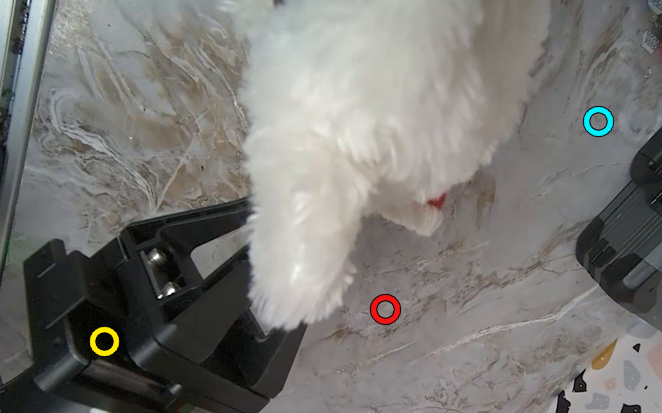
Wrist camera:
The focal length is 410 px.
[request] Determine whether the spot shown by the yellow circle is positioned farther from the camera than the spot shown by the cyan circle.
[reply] No
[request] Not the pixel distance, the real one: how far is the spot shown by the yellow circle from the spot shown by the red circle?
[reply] 368 mm
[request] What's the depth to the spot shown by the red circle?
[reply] 479 mm
